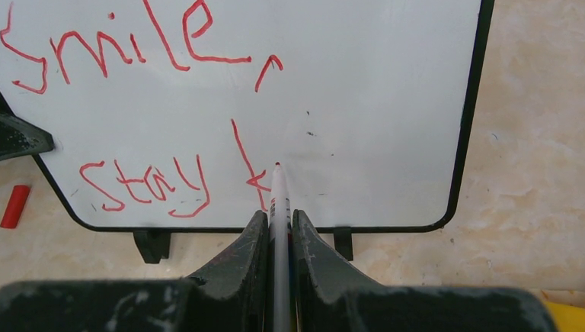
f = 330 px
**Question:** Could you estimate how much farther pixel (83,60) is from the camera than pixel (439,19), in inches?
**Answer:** 1.5 inches

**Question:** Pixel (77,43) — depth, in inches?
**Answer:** 7.6 inches

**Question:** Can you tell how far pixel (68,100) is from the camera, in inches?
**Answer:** 8.5 inches

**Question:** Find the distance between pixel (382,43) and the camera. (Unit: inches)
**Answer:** 6.6 inches

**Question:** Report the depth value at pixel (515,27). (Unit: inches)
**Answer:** 12.5 inches

